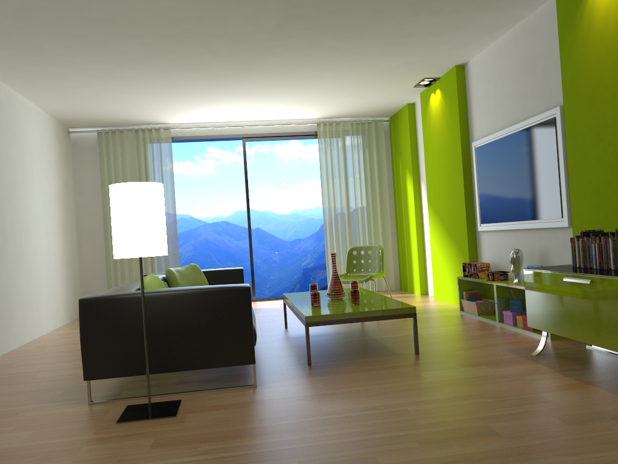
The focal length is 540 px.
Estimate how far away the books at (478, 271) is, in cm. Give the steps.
Opposite edges: (463, 270), (491, 270)
True size: about 28.3 cm
Apparent size = 491 - 463 = 28 px
Depth = focal length * true size / apparent size = 540 * 28.3 / 28 = 545.8 cm
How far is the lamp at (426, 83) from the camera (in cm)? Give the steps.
Opposite edges: (414, 86), (439, 77)
True size: about 31.7 cm
Apparent size = sqrt((439 - 414)^2 + (86 - 77)^2) = 27 px
Depth = focal length * true size / apparent size = 540 * 31.7 / 27 = 634.0 cm
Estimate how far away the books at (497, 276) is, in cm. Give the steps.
Opposite edges: (486, 276), (508, 275)
True size: about 20.4 cm
Apparent size = sqrt((508 - 486)^2 + (276 - 275)^2) = 22 px
Depth = focal length * true size / apparent size = 540 * 20.4 / 22 = 500.7 cm
